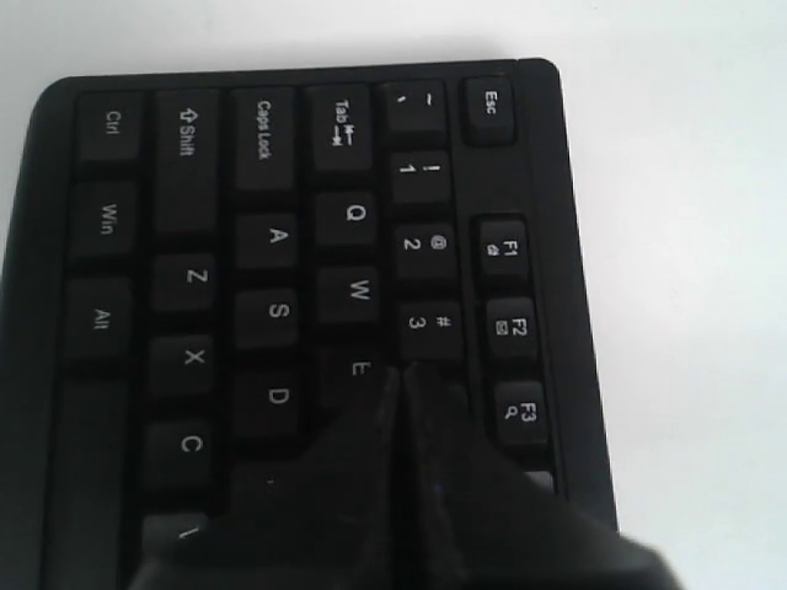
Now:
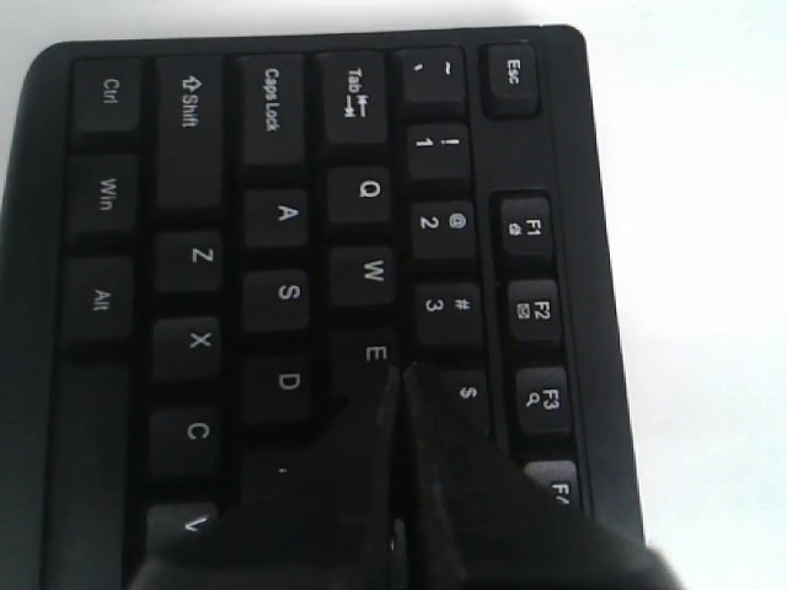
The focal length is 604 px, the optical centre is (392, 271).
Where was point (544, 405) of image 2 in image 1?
[522, 417]
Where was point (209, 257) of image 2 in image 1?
[204, 278]
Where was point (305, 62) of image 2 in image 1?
[296, 94]
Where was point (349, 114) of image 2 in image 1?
[337, 143]
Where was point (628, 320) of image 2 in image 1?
[605, 336]
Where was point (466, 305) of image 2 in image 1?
[447, 322]
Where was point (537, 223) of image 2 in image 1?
[514, 244]
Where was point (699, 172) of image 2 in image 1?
[671, 195]
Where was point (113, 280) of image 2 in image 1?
[113, 300]
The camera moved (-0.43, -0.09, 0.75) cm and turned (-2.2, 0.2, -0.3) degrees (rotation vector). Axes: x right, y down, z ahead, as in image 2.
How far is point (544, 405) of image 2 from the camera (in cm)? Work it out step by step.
In image 1: (522, 417)
Lens distortion: small
With the camera's turn undone = (522, 417) rotated by (2.2, -0.2, 0.3) degrees = (518, 393)
Parallax in x = 518 − 544 = -26 px
Pixels from centre = 518 − 392 = 126 px
Depth = (focal length × move right − pixels from centre × move ahead) ÷ parallax = (604 × (-0.43) − 126 × 0.75) ÷ (-26) = (-259.72 − 94.5) ÷ (-26) = -354.22 ÷ (-26) = 13.6 cm
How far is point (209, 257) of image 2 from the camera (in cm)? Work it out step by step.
In image 1: (204, 278)
Lens distortion: small
With the camera's turn undone = (204, 278) rotated by (2.2, -0.2, 0.3) degrees = (202, 254)
Parallax in x = 202 − 209 = -7 px, too small to triangulate
Depth ≈ 13.6 cm
